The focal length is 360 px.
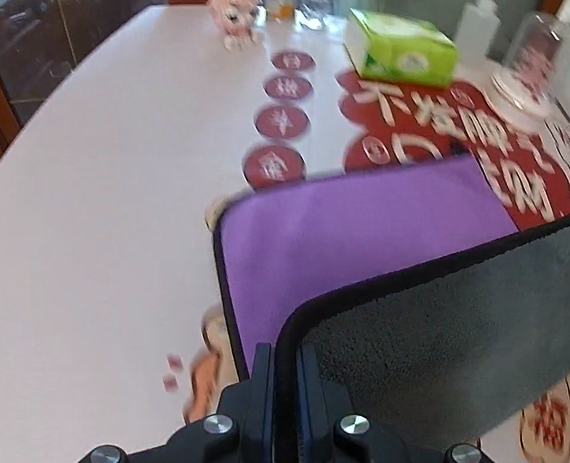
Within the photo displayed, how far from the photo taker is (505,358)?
5.99 inches

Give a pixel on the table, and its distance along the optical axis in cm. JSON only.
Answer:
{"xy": [73, 217], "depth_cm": 27.7}

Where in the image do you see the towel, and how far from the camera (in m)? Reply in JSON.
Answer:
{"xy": [355, 229], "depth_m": 0.287}

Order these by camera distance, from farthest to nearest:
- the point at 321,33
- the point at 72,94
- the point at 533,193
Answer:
the point at 321,33
the point at 72,94
the point at 533,193

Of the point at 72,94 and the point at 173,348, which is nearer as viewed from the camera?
the point at 173,348

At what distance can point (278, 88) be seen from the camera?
399mm

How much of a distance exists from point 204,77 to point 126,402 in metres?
0.362

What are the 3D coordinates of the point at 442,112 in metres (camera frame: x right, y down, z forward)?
(0.198, -0.154, 0.412)

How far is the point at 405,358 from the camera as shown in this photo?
0.471ft

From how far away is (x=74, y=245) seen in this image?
0.262 meters

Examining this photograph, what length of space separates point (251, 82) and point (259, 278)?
25.7cm

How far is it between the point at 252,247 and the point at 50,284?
0.542 feet

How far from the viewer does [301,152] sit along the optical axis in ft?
1.112

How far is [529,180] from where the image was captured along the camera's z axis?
364 mm

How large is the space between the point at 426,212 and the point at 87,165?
0.320 meters

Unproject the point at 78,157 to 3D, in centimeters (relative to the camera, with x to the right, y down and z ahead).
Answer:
(-20.6, -7.8, 31.7)

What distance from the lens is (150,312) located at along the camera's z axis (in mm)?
238

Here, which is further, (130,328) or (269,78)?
(269,78)

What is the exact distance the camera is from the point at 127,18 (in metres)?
0.651
